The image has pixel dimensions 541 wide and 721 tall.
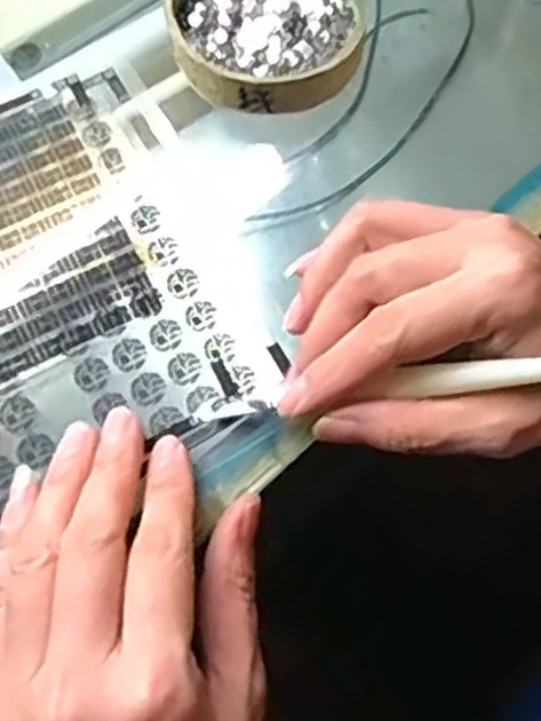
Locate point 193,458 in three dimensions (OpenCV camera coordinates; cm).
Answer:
(-2.5, 3.3, 29.3)

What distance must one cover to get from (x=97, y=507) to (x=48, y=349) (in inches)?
2.71

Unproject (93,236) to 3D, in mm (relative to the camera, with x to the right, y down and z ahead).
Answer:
(-65, -48, 311)

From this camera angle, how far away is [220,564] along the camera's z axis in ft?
0.892

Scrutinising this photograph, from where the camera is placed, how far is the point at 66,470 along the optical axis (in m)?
0.278

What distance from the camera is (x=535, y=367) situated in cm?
24.5

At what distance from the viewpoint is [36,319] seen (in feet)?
1.000

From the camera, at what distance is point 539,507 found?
496 mm

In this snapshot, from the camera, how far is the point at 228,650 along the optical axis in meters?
0.266

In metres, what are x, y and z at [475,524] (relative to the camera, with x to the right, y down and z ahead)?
(0.128, 0.100, 0.505)

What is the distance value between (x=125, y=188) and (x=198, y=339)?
2.62 inches

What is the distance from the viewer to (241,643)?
267 millimetres

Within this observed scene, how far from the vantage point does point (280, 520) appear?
50.9 centimetres

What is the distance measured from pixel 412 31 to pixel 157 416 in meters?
0.386

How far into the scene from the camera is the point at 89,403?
298 millimetres

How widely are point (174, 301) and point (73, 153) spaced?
7.4 cm
